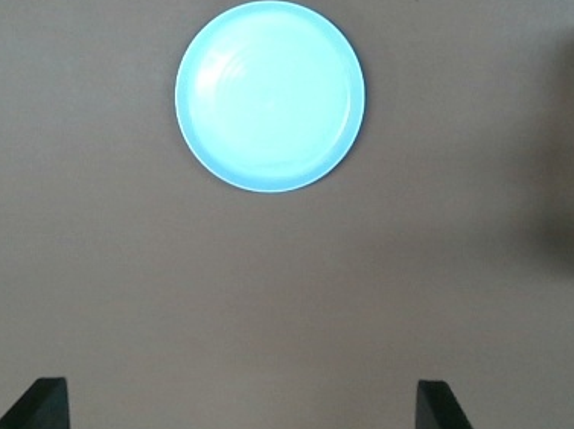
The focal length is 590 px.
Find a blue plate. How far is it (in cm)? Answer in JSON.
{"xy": [268, 81], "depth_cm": 58.5}
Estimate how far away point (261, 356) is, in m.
0.63
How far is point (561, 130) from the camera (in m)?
0.58
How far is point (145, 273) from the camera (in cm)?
62.6
